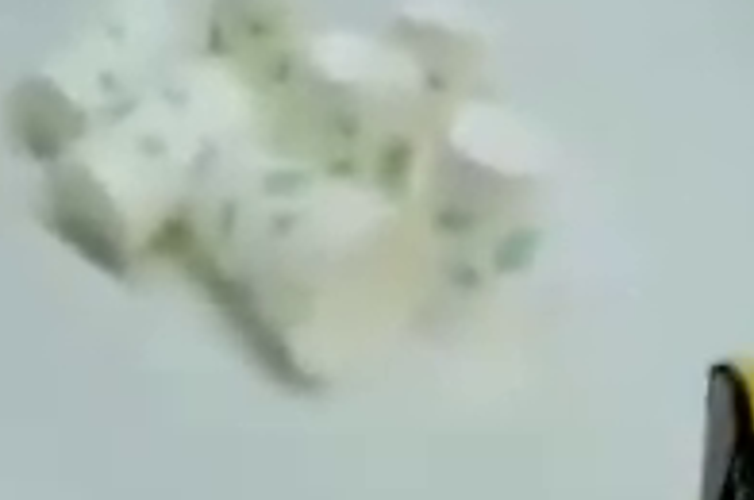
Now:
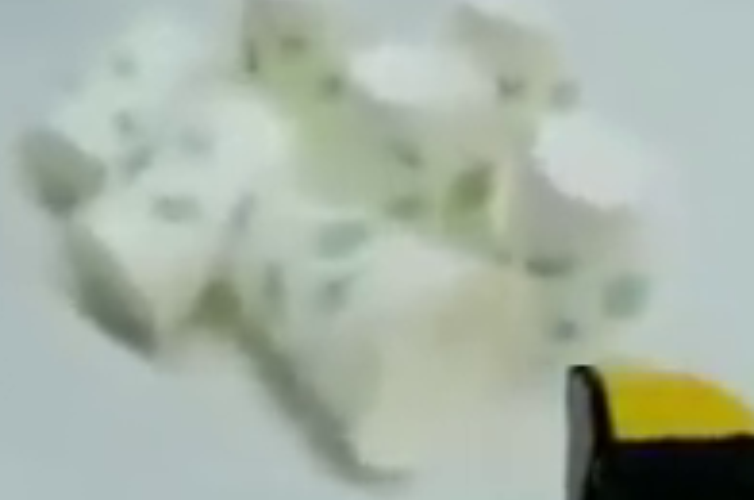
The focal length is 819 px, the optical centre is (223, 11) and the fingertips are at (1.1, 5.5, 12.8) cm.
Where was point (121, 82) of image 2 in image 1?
[109, 44]
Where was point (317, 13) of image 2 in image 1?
[281, 3]
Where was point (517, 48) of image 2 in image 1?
[448, 50]
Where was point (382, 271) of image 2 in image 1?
[320, 214]
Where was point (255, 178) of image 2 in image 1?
[217, 133]
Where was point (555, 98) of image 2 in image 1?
[477, 92]
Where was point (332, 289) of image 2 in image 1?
[280, 224]
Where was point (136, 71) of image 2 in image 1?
[123, 35]
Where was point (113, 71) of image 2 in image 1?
[104, 33]
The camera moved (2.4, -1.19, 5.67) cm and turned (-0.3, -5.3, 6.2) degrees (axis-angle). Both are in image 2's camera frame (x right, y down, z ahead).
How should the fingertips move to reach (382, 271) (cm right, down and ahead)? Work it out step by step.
In image 1: (320, 214)
Lens distortion: too large to triangulate
Depth ≈ 22.5 cm
Right of the camera ≈ 4.6 cm
Down from the camera ≈ 7.5 cm
From the fingertips = (right, down, depth) − fingertips = (4.6, 7.5, 22.5) − (1.1, 5.5, 12.8) = (3.5, 2.0, 9.7) cm
Would closing now pinch that exact spot? no
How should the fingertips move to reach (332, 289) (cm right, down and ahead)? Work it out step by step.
In image 1: (280, 224)
Lens distortion: too large to triangulate
Depth ≈ 22.8 cm
Right of the camera ≈ 3.2 cm
Down from the camera ≈ 8.1 cm
From the fingertips = (right, down, depth) − fingertips = (3.2, 8.1, 22.8) − (1.1, 5.5, 12.8) = (2.1, 2.6, 10.0) cm
Would closing now pinch that exact spot? no
